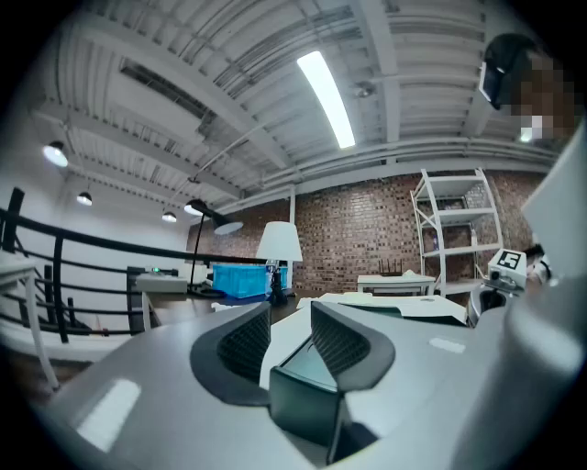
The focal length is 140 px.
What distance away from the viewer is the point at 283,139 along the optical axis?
2.074 metres

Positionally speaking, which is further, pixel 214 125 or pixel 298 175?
pixel 298 175

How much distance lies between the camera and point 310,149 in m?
2.258

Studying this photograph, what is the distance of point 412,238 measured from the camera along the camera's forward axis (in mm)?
1653

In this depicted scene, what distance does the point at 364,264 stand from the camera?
6.395ft

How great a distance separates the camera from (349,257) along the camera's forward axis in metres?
2.087

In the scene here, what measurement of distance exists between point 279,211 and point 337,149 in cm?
171.4

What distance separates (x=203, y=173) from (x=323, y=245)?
3.047m

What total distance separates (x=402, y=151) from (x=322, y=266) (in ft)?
7.481

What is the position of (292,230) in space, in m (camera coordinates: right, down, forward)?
(-0.009, -0.017, 0.628)

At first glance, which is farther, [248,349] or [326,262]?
[326,262]

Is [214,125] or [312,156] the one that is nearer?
[214,125]

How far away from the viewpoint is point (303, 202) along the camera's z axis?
9.012ft

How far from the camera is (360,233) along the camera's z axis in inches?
81.52

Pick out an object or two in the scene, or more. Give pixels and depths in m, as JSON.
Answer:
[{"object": "lamp", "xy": [280, 243], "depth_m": 0.587}, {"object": "blue crate", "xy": [243, 280], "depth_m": 0.623}]

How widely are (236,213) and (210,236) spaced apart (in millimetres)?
1447

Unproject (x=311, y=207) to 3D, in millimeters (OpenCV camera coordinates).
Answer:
(334, -533, 2633)

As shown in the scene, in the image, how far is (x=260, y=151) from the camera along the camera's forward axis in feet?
7.721
